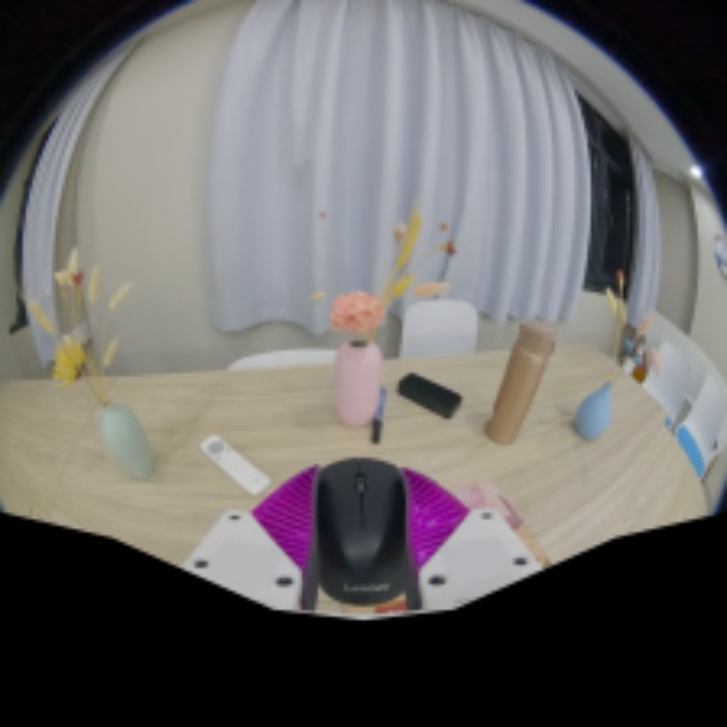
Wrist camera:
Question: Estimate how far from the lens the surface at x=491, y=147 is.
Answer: approx. 78.8 cm

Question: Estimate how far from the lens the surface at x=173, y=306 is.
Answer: approx. 85.5 cm

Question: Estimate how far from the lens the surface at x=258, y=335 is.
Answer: approx. 100.9 cm

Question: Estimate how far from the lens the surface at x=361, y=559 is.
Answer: approx. 9.7 cm

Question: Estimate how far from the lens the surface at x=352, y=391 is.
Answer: approx. 42.7 cm

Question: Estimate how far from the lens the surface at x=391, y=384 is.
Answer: approx. 58.8 cm

